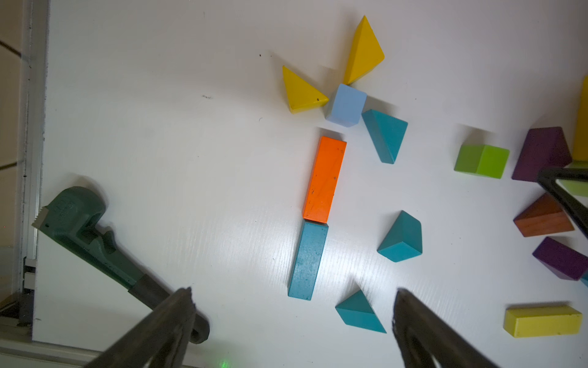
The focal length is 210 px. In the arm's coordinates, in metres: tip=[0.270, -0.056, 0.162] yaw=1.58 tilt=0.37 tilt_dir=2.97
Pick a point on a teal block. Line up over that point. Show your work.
Teal block: pixel (313, 235)
Spot straight below the gripper: (284, 213)
Gap right in the image: about 0.033 m
Gap up in the image: about -0.021 m
Image right, in the arm's axes = (cos(yaw), sin(yaw)) = (cos(1.58), sin(1.58)) = (-0.009, 1.000)
Image up, in the arm's axes = (-sin(yaw), cos(yaw)) = (-1.000, -0.009)
Move = gap right * image right + gap up * image up = 0.033 * (-0.009, 1.000) + (-0.021) * (-1.000, -0.009) = (0.021, 0.033) m
New position = tip + move = (0.270, -0.056) + (0.021, 0.033) = (0.291, -0.023) m
Distance to move = sqrt(0.021^2 + 0.033^2) = 0.039 m
Lined up to begin with (within 0.02 m)? 0.039 >= 0.02, so no
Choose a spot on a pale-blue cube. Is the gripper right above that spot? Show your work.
Pale-blue cube: pixel (348, 101)
Spot straight below the gripper: (284, 213)
Gap right in the image: about 0.064 m
Gap up in the image: about 0.113 m
Image right, in the arm's axes = (cos(yaw), sin(yaw)) = (cos(1.58), sin(1.58)) = (-0.009, 1.000)
Image up, in the arm's axes = (-sin(yaw), cos(yaw)) = (-1.000, -0.009)
Move = gap right * image right + gap up * image up = 0.064 * (-0.009, 1.000) + 0.113 * (-1.000, -0.009) = (-0.114, 0.063) m
New position = tip + move = (0.270, -0.056) + (-0.114, 0.063) = (0.156, 0.007) m
Distance to move = sqrt((-0.114)^2 + 0.063^2) = 0.130 m
Lined up (within 0.02 m)? 0.130 >= 0.02, so no
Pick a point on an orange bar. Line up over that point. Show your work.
Orange bar: pixel (331, 147)
Spot straight below the gripper: (284, 213)
Gap right in the image: about 0.053 m
Gap up in the image: about 0.073 m
Image right, in the arm's axes = (cos(yaw), sin(yaw)) = (cos(1.58), sin(1.58)) = (-0.009, 1.000)
Image up, in the arm's axes = (-sin(yaw), cos(yaw)) = (-1.000, -0.009)
Move = gap right * image right + gap up * image up = 0.053 * (-0.009, 1.000) + 0.073 * (-1.000, -0.009) = (-0.073, 0.052) m
New position = tip + move = (0.270, -0.056) + (-0.073, 0.052) = (0.197, -0.004) m
Distance to move = sqrt((-0.073)^2 + 0.052^2) = 0.090 m
Lined up to begin with (within 0.02 m)? 0.090 >= 0.02, so no
